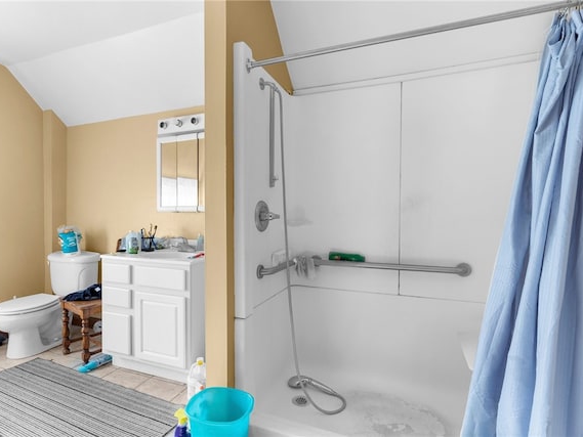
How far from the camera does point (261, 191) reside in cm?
158

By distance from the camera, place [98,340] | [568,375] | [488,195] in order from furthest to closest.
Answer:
[98,340] > [488,195] > [568,375]

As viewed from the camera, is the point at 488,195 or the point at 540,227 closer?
the point at 540,227

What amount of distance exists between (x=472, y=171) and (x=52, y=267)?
11.1ft

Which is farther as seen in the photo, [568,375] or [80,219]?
[80,219]

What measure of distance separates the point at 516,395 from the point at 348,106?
1.52 metres

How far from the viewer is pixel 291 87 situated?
6.48ft

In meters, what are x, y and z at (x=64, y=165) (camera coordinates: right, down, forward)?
(-2.35, -0.55, 3.27)

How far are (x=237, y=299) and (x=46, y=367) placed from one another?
199 cm

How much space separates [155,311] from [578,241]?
223cm

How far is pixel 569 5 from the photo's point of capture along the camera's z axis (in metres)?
1.00

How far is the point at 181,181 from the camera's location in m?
2.75

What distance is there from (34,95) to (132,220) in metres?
1.58

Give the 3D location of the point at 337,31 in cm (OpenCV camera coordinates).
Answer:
(24, -99, 173)

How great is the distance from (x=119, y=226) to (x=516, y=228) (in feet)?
10.0

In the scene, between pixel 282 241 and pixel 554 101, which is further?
pixel 282 241

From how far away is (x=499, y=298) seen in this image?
3.16 ft

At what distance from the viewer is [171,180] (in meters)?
2.78

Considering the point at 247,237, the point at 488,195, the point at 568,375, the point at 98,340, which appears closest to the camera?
the point at 568,375

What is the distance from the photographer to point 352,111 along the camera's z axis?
1876mm

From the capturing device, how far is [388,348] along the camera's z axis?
1839 millimetres

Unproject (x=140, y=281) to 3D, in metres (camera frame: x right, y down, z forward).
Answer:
(-1.06, 0.45, 2.25)

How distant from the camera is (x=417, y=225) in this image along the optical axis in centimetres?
180
